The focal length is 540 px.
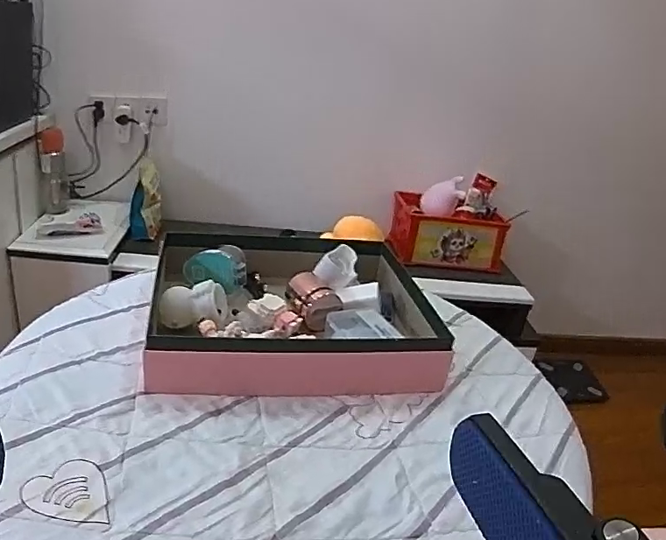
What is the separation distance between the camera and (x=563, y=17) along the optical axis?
1.534 metres

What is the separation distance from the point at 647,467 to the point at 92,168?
6.634 feet

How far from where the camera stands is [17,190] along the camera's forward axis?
1275 millimetres

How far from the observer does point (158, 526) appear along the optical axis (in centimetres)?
31.4

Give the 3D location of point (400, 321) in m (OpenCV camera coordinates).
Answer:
(0.079, 0.059, 0.616)

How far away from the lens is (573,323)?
1.996 metres

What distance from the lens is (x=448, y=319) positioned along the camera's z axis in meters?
0.639

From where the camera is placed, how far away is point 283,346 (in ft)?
1.479

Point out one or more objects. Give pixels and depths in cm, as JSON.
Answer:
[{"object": "pink tray", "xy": [297, 372], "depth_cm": 46.2}, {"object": "tabletop", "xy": [271, 528], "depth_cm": 33.3}]

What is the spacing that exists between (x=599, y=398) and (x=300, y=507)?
1.738 m

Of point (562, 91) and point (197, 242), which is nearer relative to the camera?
point (197, 242)

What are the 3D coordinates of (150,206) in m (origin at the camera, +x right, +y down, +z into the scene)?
(-0.518, -0.182, 1.470)

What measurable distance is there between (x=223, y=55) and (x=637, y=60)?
1442 mm

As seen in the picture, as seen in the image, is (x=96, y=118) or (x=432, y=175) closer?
(x=96, y=118)

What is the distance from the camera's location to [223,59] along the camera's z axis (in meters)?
1.477

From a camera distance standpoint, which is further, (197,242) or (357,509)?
(197,242)

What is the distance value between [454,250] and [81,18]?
4.313ft

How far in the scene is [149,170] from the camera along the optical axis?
4.837 ft
